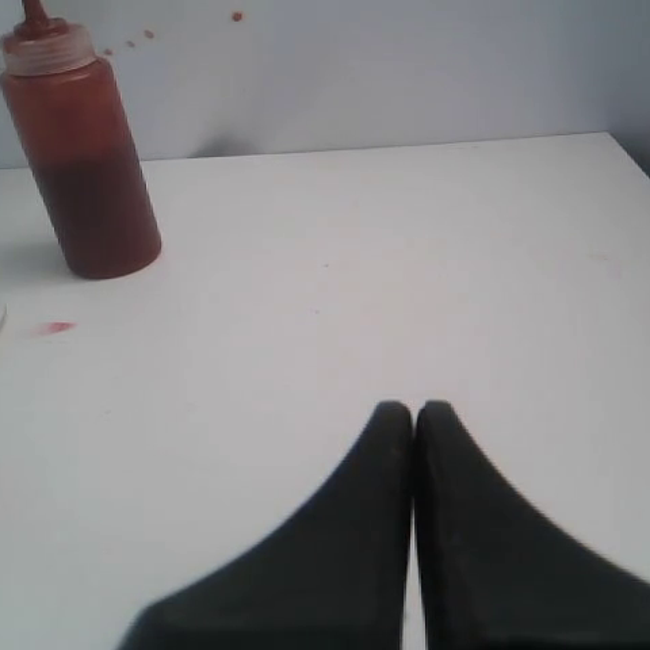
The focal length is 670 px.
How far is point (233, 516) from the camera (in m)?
0.324
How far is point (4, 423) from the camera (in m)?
0.381
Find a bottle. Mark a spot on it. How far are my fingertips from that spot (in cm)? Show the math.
Where the fingertips would meet: at (411, 486), depth ≈ 12.0 cm
Bottle: at (61, 95), depth ≈ 43.6 cm
Forward = object depth − fingertip depth = 43.6 − 12.0 = 31.6 cm
Right of the fingertips ≈ -22.3 cm
Down from the fingertips ≈ -16.5 cm
Straight-line distance = √(forward² + right² + down²) = √(31.6² + (-22.3)² + (-16.5)²) = 42.0 cm
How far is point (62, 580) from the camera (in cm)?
29.9
